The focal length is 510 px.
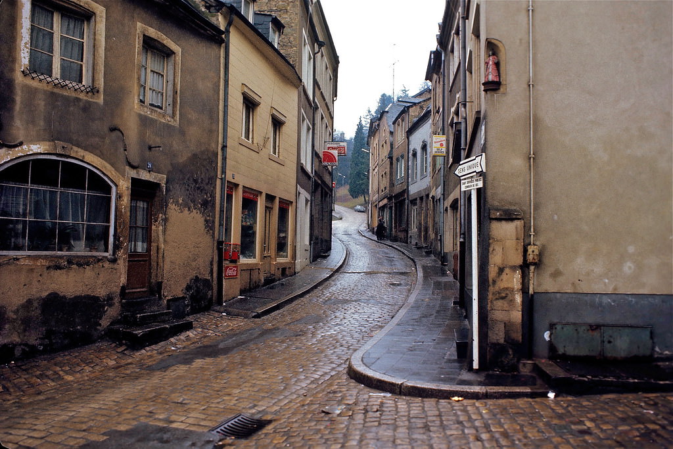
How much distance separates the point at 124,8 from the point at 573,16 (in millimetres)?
7569

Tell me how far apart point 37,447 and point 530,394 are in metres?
4.93

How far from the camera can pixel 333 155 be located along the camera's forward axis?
25094 millimetres

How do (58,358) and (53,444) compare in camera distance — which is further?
(58,358)

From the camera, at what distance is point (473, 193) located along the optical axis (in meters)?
6.61

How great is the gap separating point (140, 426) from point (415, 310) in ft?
22.7

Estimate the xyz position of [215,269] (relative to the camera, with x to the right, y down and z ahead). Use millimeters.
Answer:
(-2789, 1034, 11875)

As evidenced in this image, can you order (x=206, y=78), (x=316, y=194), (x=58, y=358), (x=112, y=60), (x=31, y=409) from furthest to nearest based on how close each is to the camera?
(x=316, y=194) → (x=206, y=78) → (x=112, y=60) → (x=58, y=358) → (x=31, y=409)

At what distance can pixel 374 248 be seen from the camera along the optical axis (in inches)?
1120

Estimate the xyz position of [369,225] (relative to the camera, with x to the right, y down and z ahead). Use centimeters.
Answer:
(338, 7, 5228)

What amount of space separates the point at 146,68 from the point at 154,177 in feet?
7.21

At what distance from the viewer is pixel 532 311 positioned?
21.2ft

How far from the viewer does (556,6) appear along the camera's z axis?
6629 millimetres

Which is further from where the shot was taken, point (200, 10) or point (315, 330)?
point (200, 10)

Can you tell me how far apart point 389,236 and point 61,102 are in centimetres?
3288

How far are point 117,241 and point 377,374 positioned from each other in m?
5.51

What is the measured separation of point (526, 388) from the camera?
5668mm

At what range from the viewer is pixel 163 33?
10344mm

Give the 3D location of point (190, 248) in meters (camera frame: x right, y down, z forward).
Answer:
(-3.12, 0.51, 11.01)

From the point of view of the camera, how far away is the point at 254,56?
13914mm

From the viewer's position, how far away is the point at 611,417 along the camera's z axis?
493 cm

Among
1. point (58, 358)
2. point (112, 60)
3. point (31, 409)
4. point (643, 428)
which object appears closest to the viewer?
point (643, 428)

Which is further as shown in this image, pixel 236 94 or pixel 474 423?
pixel 236 94
